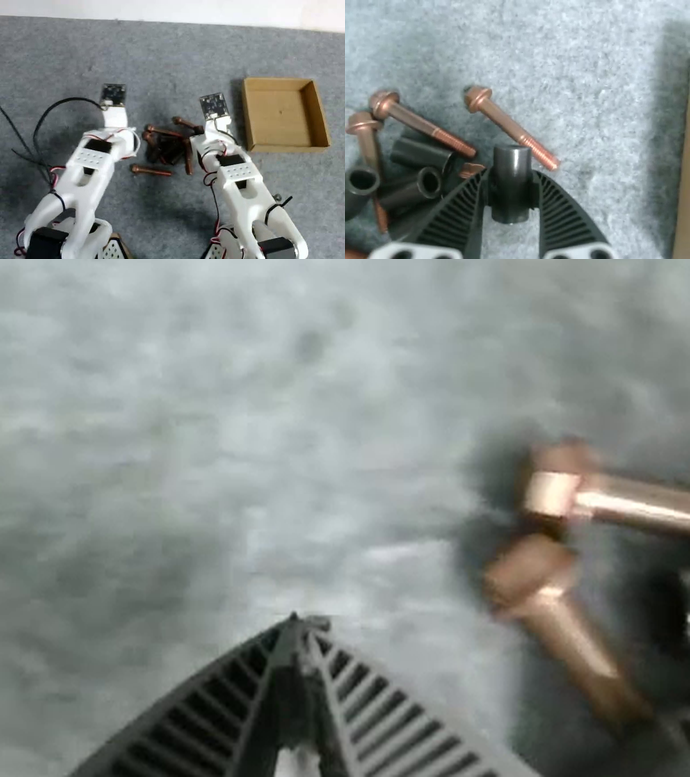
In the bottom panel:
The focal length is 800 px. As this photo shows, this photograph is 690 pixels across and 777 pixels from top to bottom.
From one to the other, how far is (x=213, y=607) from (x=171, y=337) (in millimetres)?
54

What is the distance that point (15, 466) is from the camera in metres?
0.155

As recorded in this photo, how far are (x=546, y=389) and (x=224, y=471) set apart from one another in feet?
0.219

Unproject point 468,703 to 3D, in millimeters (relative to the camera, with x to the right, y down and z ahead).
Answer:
(24, 36, 155)

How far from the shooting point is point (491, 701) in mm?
155

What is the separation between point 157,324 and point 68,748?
84mm

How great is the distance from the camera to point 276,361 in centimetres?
16.0

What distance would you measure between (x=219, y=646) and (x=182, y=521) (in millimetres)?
25

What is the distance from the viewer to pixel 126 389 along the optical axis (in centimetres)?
15.8

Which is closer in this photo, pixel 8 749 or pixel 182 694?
pixel 182 694

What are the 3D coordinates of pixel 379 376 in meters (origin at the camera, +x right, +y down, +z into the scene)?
(0.007, -0.028, 0.161)

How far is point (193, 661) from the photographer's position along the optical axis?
0.153 m

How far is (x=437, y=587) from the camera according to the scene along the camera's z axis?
0.157 meters

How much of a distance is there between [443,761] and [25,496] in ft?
0.327

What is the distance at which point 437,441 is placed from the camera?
16.0 centimetres

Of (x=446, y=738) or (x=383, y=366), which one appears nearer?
(x=446, y=738)

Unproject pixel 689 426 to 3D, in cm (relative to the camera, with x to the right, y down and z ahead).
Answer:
(6.9, -1.8, 16.3)

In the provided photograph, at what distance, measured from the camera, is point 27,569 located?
0.502 feet

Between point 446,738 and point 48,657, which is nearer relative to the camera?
point 446,738

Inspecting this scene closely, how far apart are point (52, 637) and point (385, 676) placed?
7.2cm

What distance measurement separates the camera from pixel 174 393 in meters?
0.158
